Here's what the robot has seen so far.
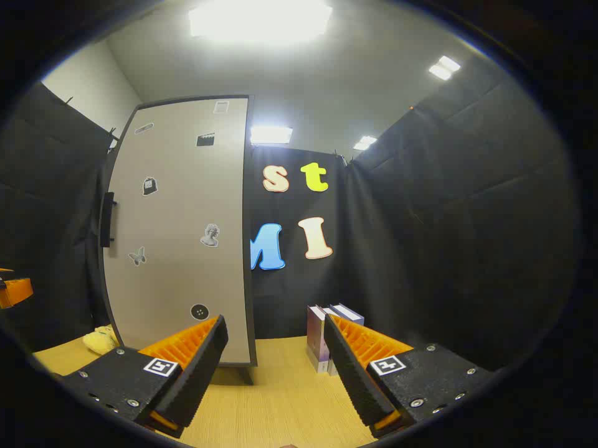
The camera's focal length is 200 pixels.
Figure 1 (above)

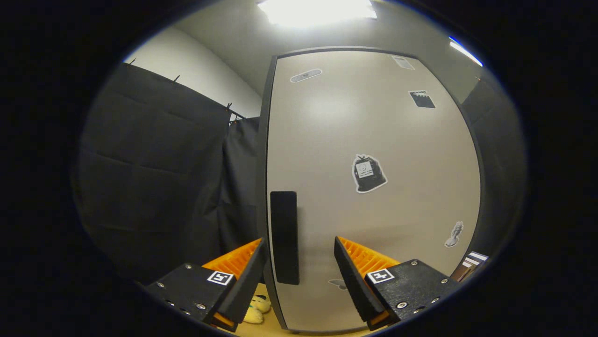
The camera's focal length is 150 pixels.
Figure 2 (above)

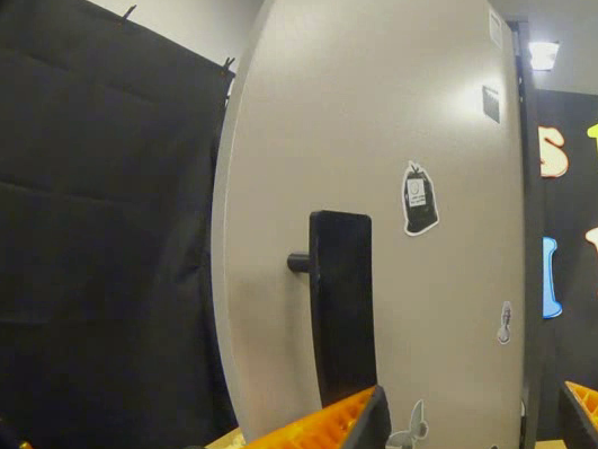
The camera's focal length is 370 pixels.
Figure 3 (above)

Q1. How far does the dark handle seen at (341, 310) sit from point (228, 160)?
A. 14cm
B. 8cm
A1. B.

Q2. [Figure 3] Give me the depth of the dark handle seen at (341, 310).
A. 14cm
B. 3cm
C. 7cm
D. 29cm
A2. A.

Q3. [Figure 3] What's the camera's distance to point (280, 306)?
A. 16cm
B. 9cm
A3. A.

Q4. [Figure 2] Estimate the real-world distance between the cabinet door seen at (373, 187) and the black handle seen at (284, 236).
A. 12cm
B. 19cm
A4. A.

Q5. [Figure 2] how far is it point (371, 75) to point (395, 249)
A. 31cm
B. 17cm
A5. A.

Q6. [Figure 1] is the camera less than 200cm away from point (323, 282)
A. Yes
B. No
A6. A.

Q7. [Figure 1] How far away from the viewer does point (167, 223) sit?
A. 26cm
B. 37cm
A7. B.

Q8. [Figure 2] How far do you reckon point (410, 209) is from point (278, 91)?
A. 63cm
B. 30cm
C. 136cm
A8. B.

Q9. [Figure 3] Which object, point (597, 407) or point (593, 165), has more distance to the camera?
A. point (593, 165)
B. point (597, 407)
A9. A.

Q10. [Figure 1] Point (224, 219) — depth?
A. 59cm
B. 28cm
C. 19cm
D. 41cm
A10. D.

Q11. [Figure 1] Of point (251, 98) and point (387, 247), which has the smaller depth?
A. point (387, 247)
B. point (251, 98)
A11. B.

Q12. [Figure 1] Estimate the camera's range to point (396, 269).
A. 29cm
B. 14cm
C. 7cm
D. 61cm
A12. D.

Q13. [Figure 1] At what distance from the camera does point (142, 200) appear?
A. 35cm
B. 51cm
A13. A.

